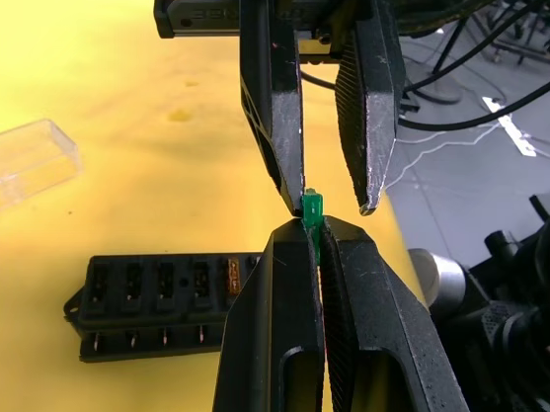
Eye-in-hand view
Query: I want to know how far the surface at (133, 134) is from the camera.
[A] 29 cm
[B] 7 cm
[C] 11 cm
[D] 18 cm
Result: [A]
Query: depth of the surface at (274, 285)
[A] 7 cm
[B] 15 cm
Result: [A]
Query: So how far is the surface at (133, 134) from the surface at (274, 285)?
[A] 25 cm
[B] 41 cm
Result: [A]
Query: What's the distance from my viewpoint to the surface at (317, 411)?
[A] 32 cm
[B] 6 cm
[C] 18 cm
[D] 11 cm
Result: [B]
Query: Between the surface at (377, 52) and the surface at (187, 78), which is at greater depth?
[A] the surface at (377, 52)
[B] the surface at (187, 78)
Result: [B]
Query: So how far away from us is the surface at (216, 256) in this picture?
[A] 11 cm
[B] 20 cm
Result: [B]
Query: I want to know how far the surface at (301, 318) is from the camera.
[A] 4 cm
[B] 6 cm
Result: [B]
